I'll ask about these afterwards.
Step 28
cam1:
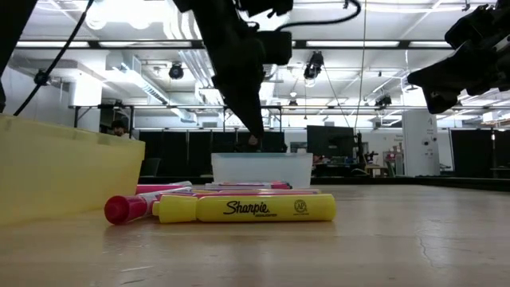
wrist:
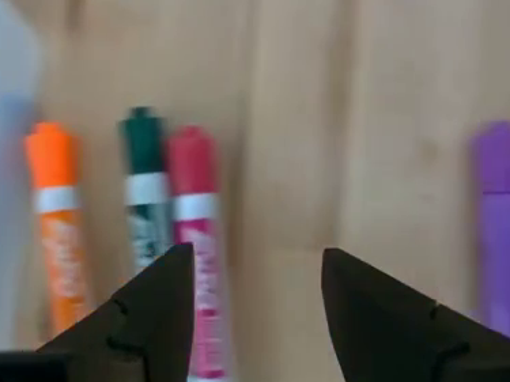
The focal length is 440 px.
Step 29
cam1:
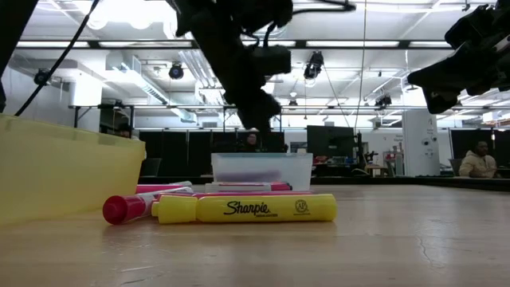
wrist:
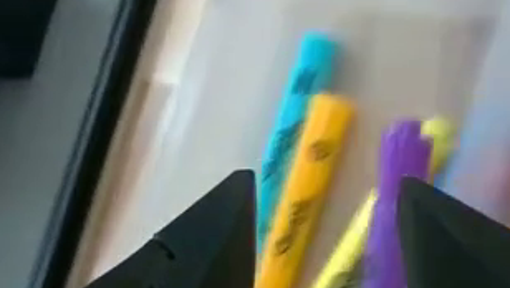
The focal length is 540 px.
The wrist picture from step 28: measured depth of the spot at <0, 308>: 18 cm.
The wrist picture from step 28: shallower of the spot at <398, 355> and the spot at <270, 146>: The spot at <398, 355>.
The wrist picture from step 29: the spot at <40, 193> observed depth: 228 cm.
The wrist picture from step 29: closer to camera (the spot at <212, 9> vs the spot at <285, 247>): The spot at <285, 247>.
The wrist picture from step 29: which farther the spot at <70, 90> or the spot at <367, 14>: The spot at <70, 90>.
